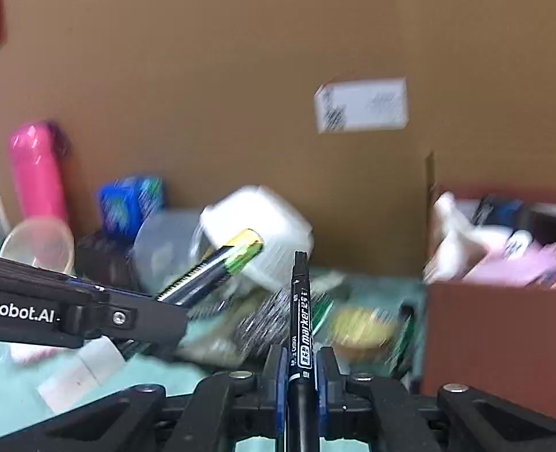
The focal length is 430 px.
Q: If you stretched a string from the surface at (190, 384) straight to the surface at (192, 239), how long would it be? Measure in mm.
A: 140
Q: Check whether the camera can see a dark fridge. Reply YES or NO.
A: NO
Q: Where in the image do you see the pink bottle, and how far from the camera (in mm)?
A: (37, 173), 502 mm
